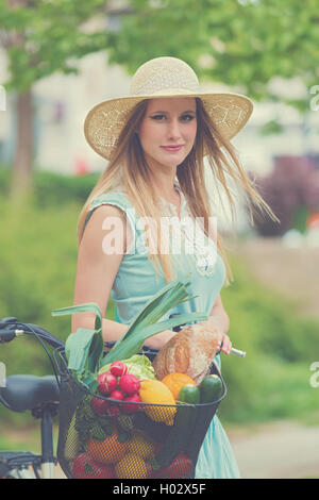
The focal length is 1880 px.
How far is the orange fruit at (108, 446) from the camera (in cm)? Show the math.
Opposite edges: (87, 448), (126, 448)
Physical size ≈ 6.6 cm
Apparent size = 126 - 87 = 39 px
Distance = focal length · physical size / apparent size = 1880 · 6.6 / 39 = 318.2 cm
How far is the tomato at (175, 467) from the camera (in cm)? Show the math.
Opposite edges: (154, 471), (192, 471)
Physical size ≈ 6.5 cm
Apparent size = 192 - 154 = 38 px
Distance = focal length · physical size / apparent size = 1880 · 6.5 / 38 = 321.6 cm
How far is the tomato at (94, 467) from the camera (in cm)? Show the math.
Opposite edges: (71, 469), (113, 469)
Physical size ≈ 7.2 cm
Apparent size = 113 - 71 = 42 px
Distance = focal length · physical size / apparent size = 1880 · 7.2 / 42 = 322.3 cm
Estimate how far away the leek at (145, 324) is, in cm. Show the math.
Opposite edges: (65, 355), (204, 315)
Physical size ≈ 25.1 cm
Apparent size = √((204 - 65)² + (355 - 315)²) = 145 px
Distance = focal length · physical size / apparent size = 1880 · 25.1 / 145 = 325.4 cm
